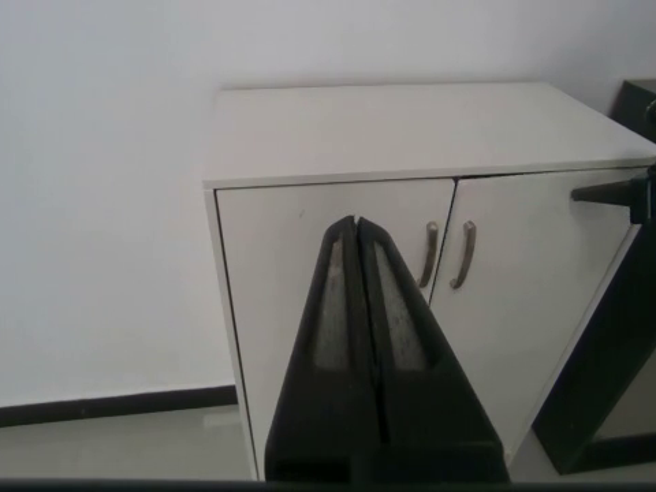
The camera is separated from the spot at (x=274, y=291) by four hundred eighty-one millimetres.
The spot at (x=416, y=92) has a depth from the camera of six hundred sixteen millimetres.
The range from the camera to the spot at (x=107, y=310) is eight hundred twenty-three millimetres.
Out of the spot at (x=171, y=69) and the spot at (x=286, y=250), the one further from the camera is the spot at (x=171, y=69).
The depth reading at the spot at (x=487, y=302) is five hundred sixty-four millimetres.
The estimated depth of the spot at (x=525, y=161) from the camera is four hundred forty-six millimetres.
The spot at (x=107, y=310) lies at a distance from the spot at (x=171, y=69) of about four hundred sixty-five millimetres.
